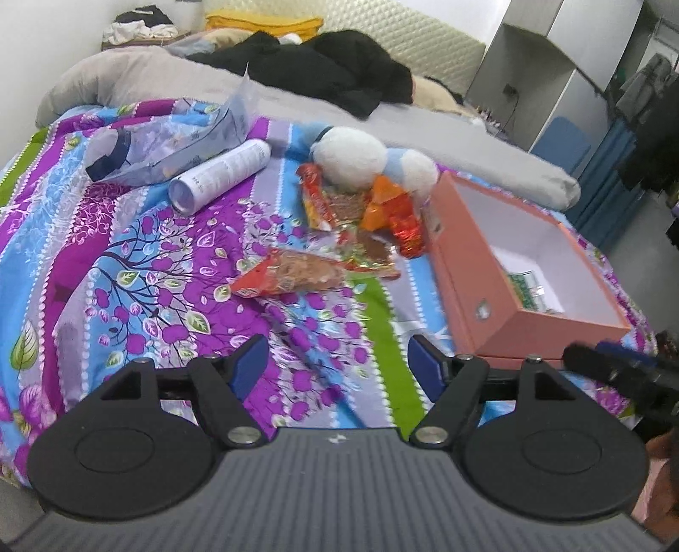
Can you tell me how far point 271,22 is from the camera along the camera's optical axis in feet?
4.36

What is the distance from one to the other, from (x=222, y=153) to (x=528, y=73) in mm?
2425

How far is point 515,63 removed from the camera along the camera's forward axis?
5.711ft

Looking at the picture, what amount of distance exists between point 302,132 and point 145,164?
0.33 meters

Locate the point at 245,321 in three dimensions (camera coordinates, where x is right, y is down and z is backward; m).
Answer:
(-0.099, 0.056, -0.323)

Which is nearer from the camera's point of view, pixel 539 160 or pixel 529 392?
pixel 529 392

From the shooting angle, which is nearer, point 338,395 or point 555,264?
point 338,395

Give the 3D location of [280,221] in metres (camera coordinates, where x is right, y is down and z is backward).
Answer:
(-0.089, -0.069, -0.469)

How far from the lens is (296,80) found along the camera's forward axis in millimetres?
724

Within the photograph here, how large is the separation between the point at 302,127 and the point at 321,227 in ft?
0.90

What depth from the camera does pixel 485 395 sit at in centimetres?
8.7

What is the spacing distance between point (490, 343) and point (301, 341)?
8.67 inches

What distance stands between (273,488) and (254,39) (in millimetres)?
1078

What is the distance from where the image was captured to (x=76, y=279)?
0.26m

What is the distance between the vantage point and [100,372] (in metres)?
0.21

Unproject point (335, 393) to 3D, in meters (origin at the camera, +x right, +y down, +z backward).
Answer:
(-0.003, 0.123, -0.296)

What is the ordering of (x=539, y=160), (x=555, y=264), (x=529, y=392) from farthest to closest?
(x=539, y=160)
(x=555, y=264)
(x=529, y=392)

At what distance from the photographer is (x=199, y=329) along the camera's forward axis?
0.993ft

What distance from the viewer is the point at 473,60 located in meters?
1.72

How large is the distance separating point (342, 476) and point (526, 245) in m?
0.73

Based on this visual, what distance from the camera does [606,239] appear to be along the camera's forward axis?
1.88m

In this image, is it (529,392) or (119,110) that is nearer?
(529,392)

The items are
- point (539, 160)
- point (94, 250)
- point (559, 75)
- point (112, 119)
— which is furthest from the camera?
point (559, 75)
